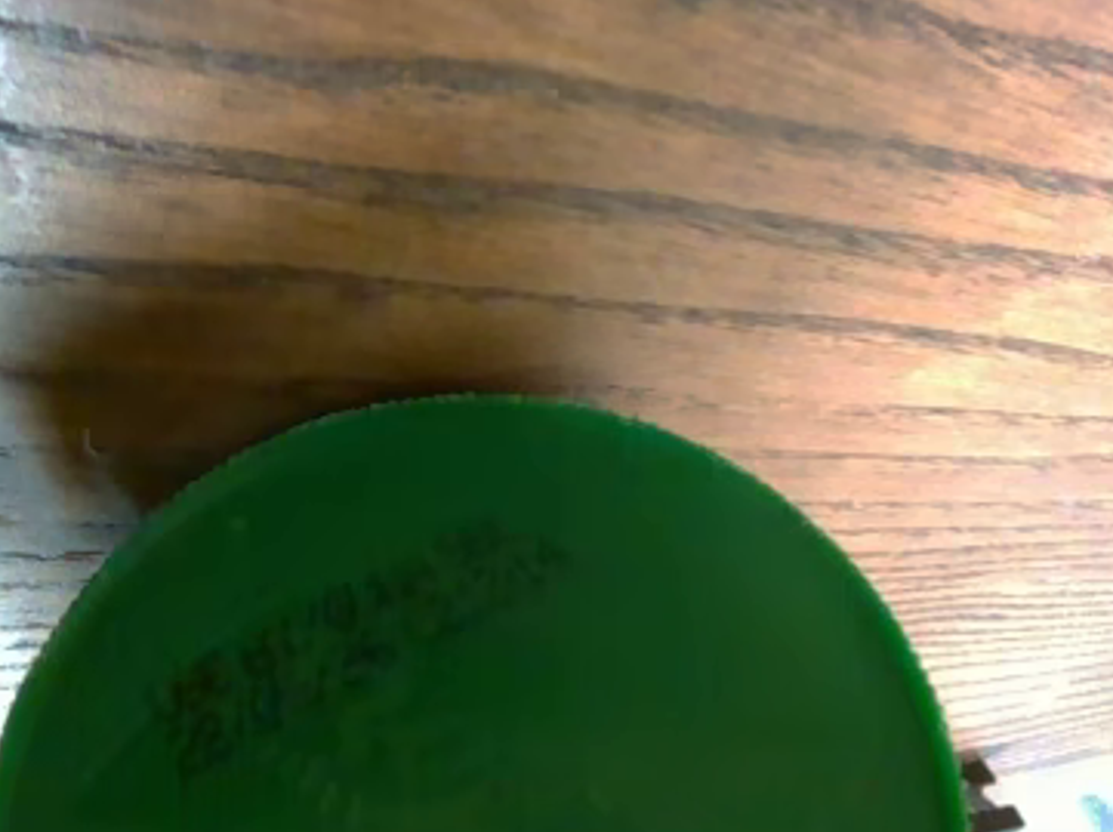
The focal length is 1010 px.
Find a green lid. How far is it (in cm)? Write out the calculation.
Position in the image: (476, 821)
Endpoints: (1, 748), (948, 748)
Span in pixels = 948 - 1 = 947 px
Physical span ≈ 6.4 cm
Distance from the camera = focal length * physical span / span in pixels = 1010 * 6.4 / 947 = 6.8 cm
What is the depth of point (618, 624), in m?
0.069
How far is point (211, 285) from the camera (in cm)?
7.1
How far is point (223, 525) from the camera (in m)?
0.070
